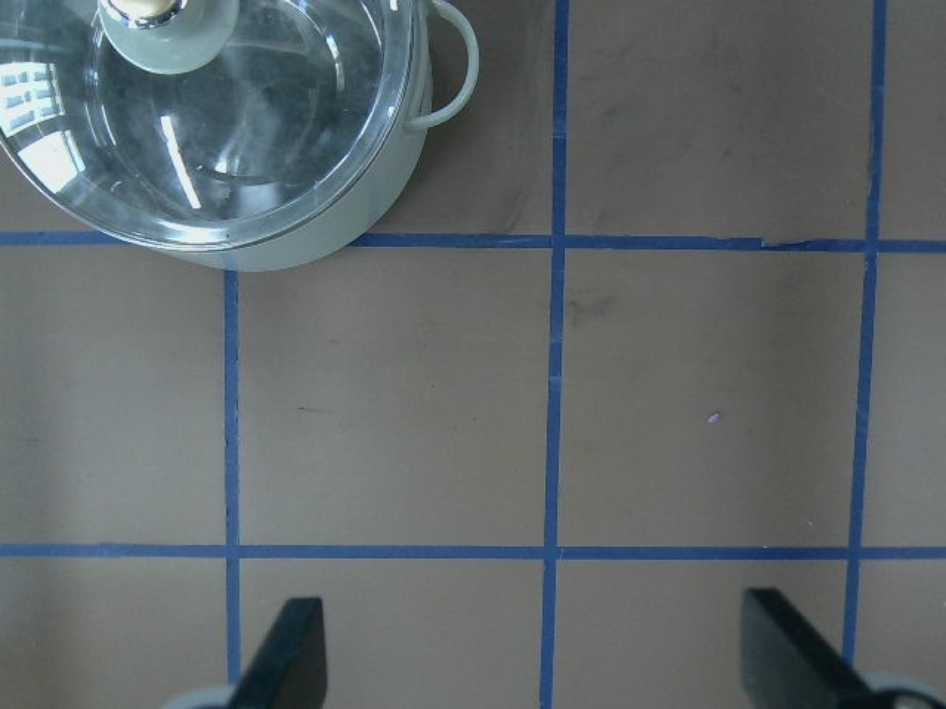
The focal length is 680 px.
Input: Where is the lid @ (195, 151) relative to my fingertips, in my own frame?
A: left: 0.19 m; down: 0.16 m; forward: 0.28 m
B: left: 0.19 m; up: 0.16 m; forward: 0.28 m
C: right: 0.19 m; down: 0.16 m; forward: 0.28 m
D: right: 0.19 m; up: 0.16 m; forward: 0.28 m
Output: B
